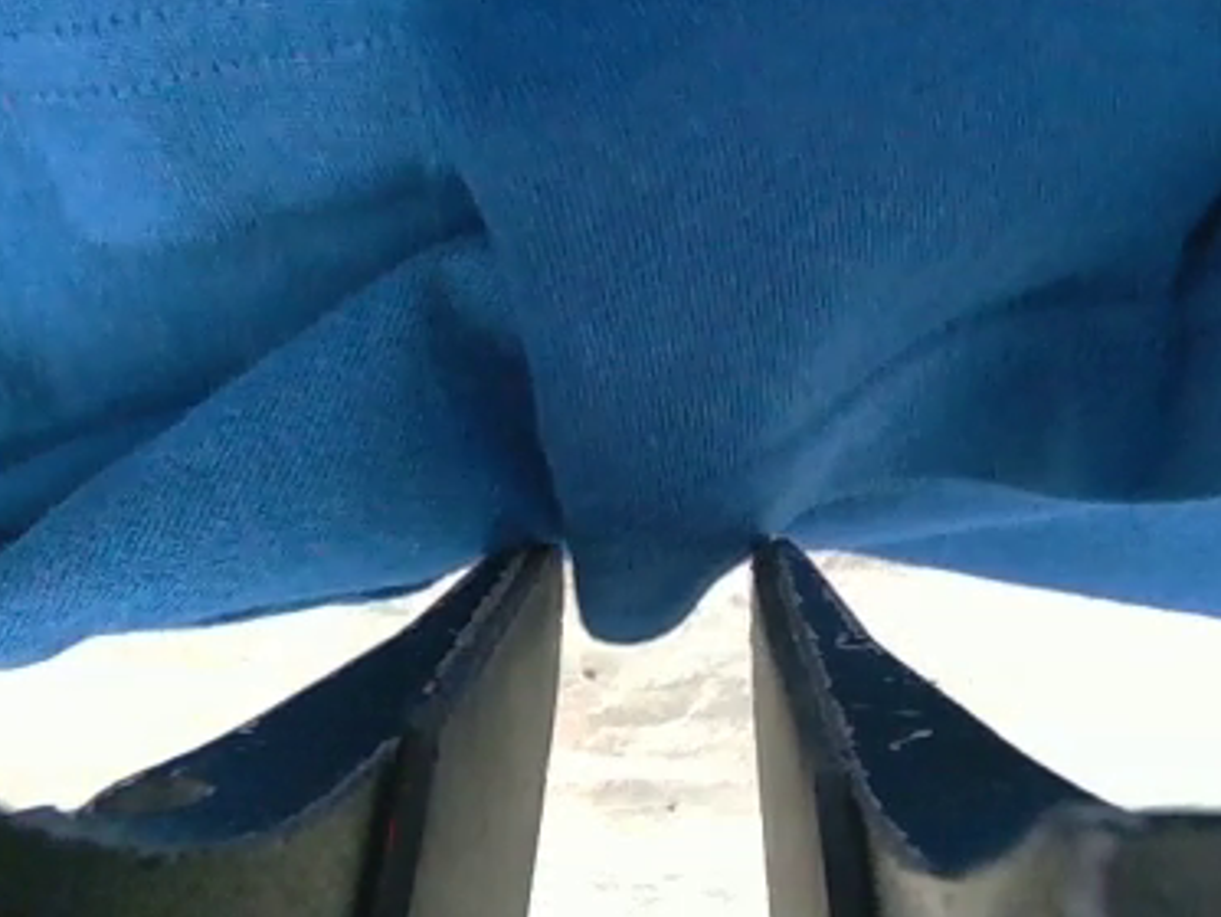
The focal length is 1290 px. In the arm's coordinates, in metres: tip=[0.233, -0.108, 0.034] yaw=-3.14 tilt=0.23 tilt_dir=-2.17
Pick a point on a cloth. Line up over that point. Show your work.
Cloth: at (322, 106)
Spot straight below the gripper: (654, 560)
Offset right in the image ≈ -0.032 m
Offset up in the image ≈ 0.048 m
Image right, in the arm's axes = (cos(yaw), sin(yaw)) = (cos(-3.14), sin(-3.14)) = (-1.000, -0.002)
Image up, in the arm's axes = (-sin(yaw), cos(yaw)) = (0.002, -1.000)
Move = offset right * image right + offset up * image up = -0.032 * (-1.000, -0.002) + 0.048 * (0.002, -1.000) = (0.032, -0.048) m
New position = tip + move = (0.233, -0.108) + (0.032, -0.048) = (0.265, -0.156) m
Length of the move = sqrt(0.032^2 + (-0.048)^2) = 0.058 m
Lined up before moving (within 0.02 m)? 0.058 >= 0.02, so no
